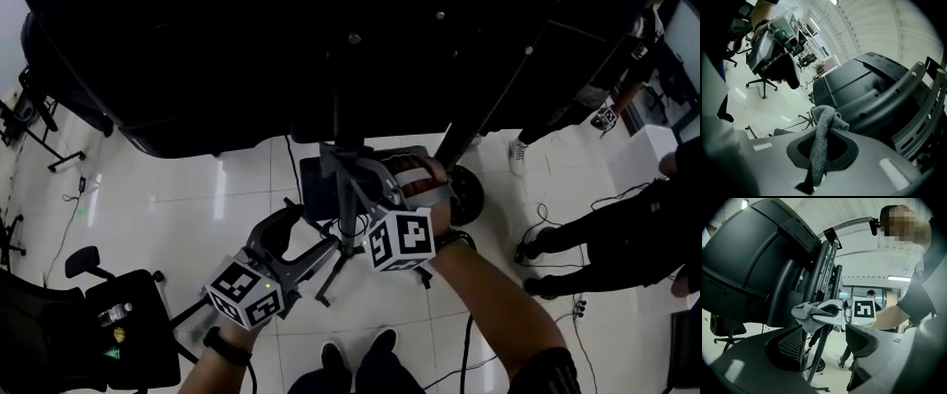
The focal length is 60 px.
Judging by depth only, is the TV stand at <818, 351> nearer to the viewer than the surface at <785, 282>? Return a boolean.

false

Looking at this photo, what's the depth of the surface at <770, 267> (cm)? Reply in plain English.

The z-distance from the camera to the surface at <770, 267> is 18.3 centimetres.

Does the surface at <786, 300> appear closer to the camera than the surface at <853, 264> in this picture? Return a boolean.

true

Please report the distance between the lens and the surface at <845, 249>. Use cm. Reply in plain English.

As far as I can tell, the surface at <845, 249> is 127.6 centimetres from the camera.

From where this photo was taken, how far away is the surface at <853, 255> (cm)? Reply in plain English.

Along the camera's viewing axis, the surface at <853, 255> is 149.9 centimetres out.

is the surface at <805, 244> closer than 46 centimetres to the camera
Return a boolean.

true

